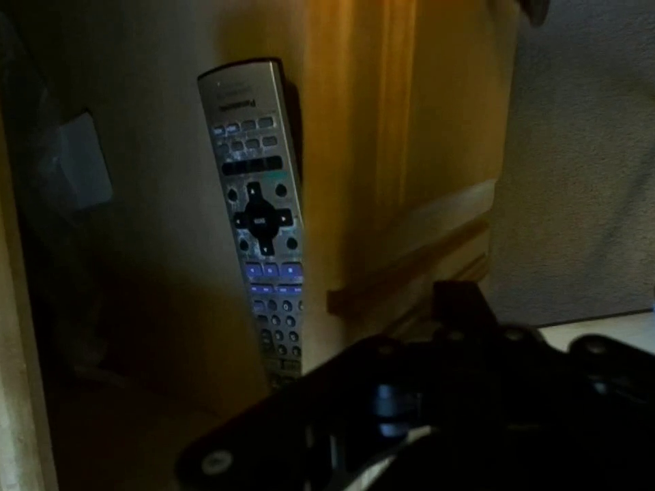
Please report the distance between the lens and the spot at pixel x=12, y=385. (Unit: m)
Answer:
0.190
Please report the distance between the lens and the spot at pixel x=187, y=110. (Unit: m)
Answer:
0.316
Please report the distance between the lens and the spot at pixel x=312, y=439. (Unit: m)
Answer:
0.095
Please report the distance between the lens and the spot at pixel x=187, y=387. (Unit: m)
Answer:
0.387
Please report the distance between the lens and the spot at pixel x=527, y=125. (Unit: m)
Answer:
0.722
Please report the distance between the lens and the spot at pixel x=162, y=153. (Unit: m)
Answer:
0.337
